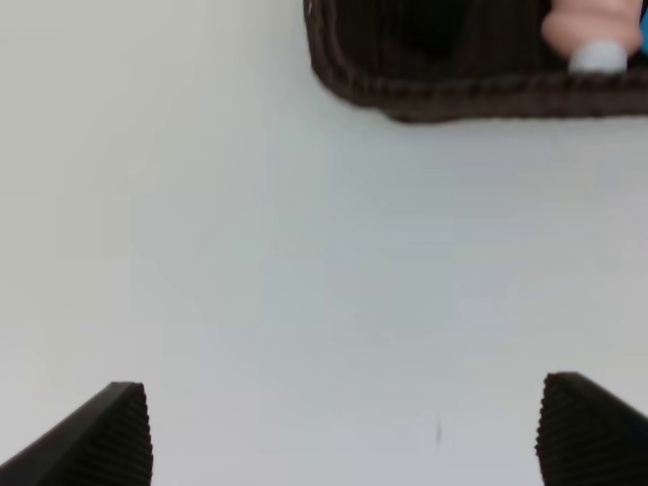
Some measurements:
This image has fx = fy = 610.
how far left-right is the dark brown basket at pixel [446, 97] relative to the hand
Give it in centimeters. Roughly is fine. 5 centimeters to the right
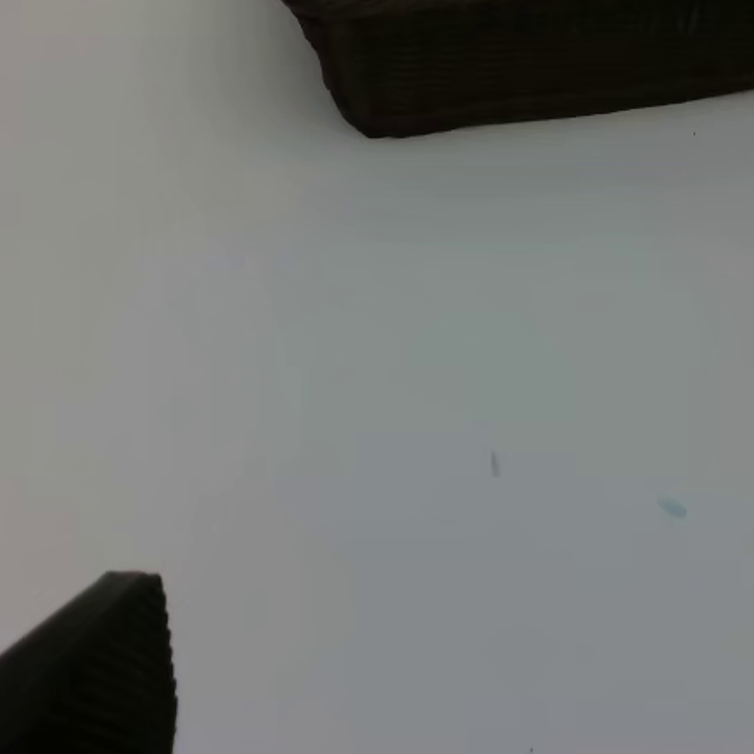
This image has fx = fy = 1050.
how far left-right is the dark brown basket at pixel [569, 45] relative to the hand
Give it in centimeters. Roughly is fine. 4 centimeters to the right
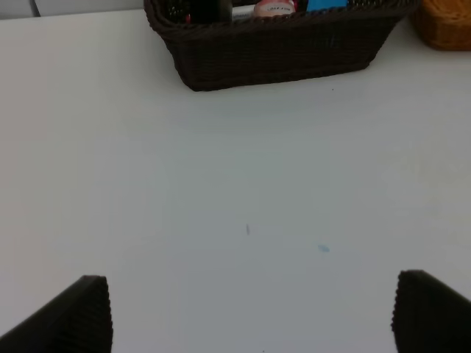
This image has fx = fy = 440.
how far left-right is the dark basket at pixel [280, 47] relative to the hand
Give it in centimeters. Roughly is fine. 4 centimeters to the right
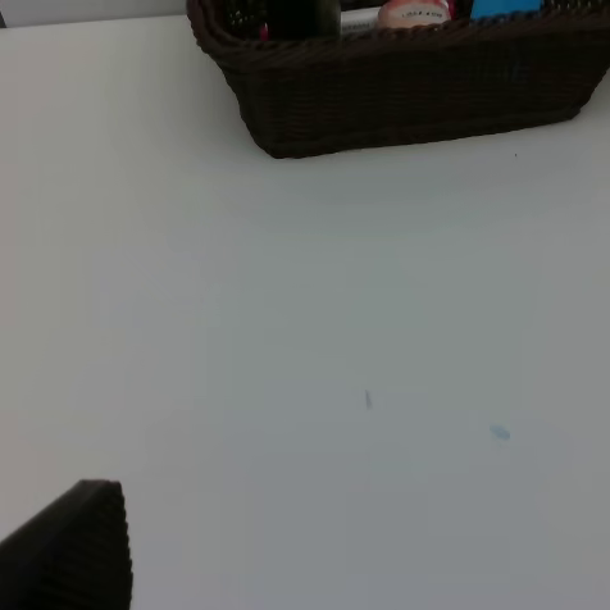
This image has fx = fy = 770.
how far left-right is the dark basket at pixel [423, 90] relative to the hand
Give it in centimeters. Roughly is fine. 4 centimeters to the right
